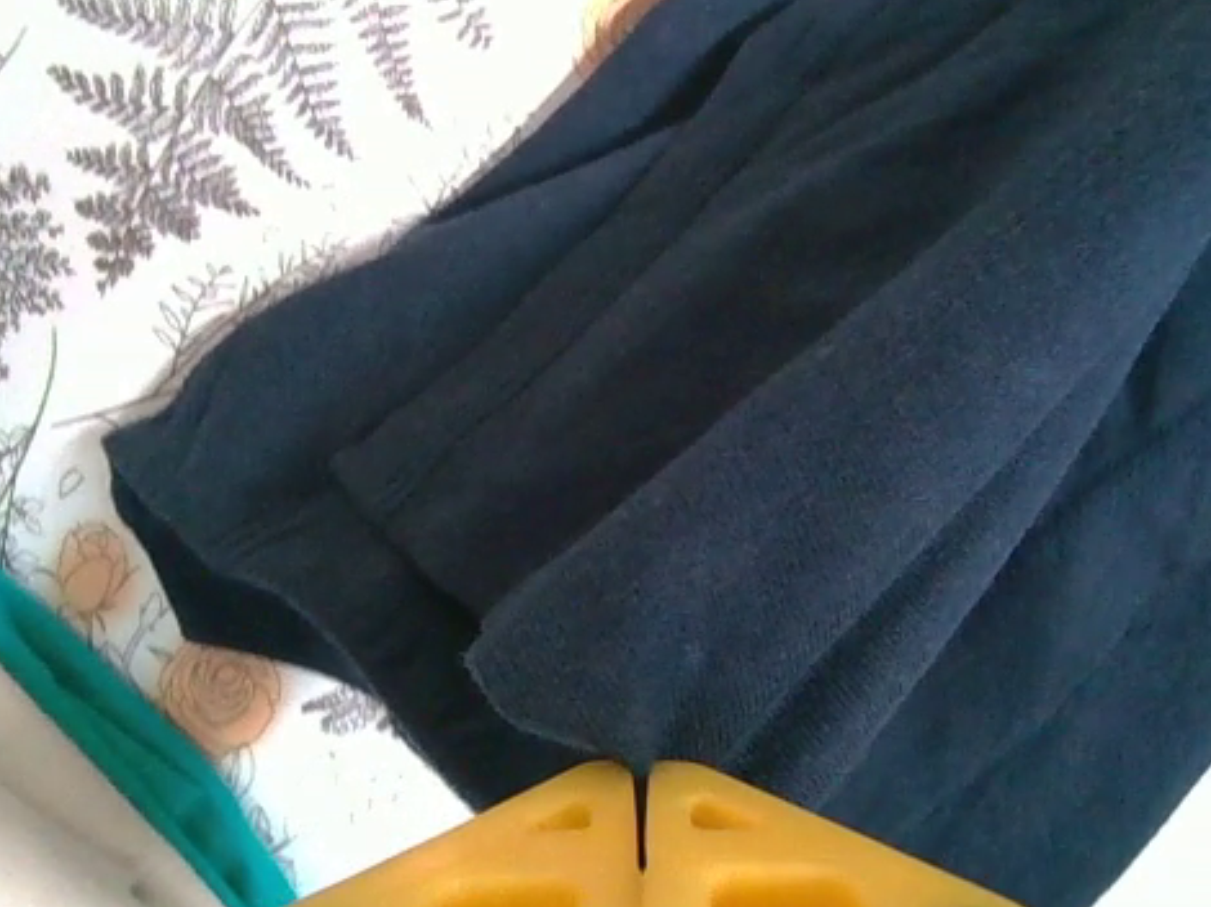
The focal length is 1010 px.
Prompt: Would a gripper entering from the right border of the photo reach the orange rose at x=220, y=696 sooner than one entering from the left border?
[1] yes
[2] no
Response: 2

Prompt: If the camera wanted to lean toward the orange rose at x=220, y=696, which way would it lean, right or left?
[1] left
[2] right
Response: 1

